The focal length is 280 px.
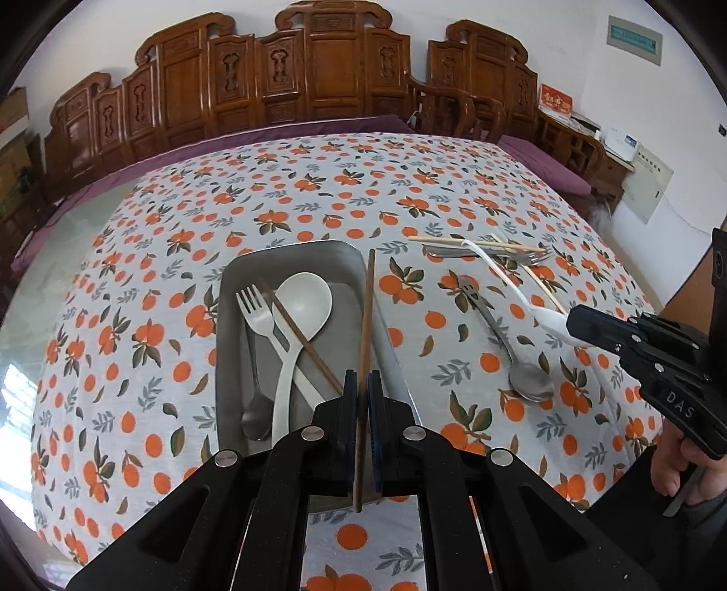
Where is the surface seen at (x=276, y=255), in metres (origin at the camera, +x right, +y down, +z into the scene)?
(-0.078, -0.048, 0.241)

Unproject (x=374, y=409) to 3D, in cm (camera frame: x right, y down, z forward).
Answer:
(0.4, 3.6, 9.5)

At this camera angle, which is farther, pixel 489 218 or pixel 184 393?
pixel 489 218

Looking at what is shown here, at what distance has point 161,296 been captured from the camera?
0.877ft

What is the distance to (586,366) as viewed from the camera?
9.32 inches

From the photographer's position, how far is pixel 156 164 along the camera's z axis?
31.99 inches

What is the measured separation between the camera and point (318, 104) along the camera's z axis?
994 mm

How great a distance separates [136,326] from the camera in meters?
0.239

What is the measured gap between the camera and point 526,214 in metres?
0.415

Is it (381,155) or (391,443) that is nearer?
(391,443)

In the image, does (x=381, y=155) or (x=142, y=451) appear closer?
(x=142, y=451)

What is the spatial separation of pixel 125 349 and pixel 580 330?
0.405 metres

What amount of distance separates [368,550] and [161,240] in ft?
1.478

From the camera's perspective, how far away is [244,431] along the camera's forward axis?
18.3 centimetres

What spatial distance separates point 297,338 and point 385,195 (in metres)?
0.281

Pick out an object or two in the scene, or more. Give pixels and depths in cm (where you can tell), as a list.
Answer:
- metal tray (290, 254): 24.5 cm
- dark chopstick (366, 319)

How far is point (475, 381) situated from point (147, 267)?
415 mm

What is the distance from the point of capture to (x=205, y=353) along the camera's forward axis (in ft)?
0.752
